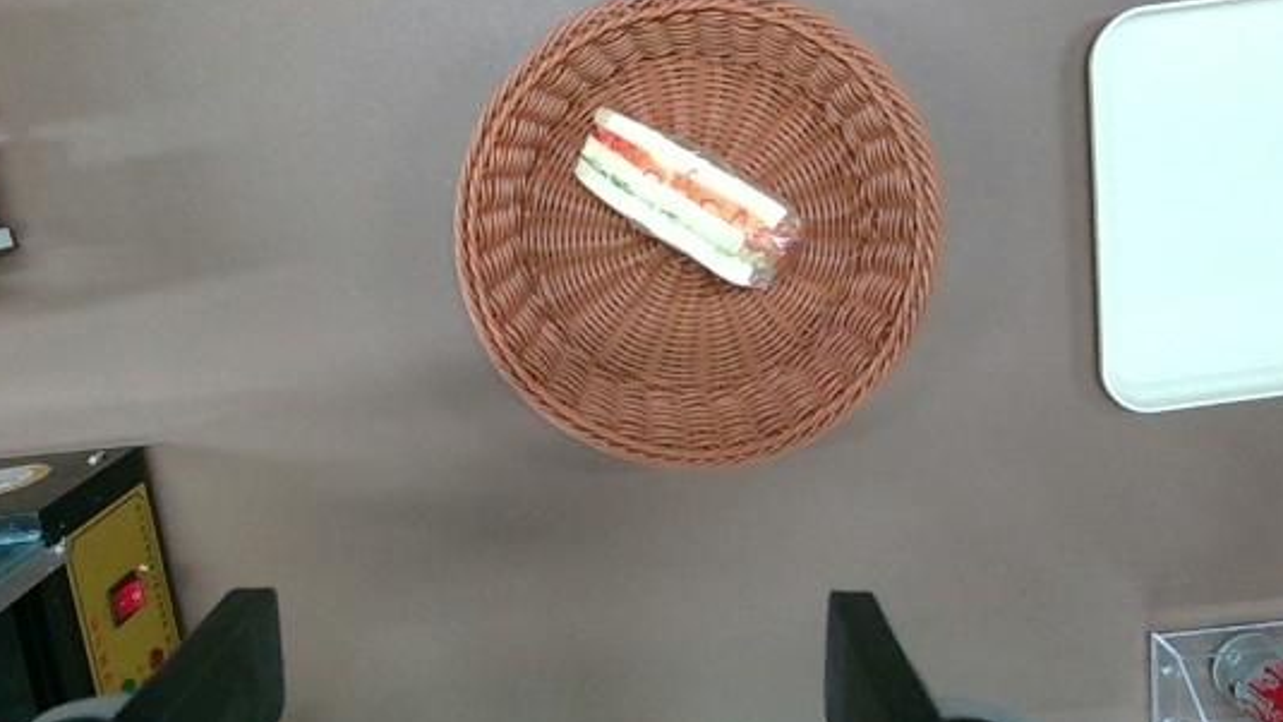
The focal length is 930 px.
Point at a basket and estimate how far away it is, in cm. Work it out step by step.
Location: (579, 368)
Edge pixels: (454, 224), (941, 224)
Size in pixels = 941 - 454 = 487 px
True size ≈ 29.2 cm
Depth = focal length · true size / size in pixels = 930 · 29.2 / 487 = 55.8 cm
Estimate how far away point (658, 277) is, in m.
0.609
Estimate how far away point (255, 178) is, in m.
0.609
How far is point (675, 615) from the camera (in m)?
0.666
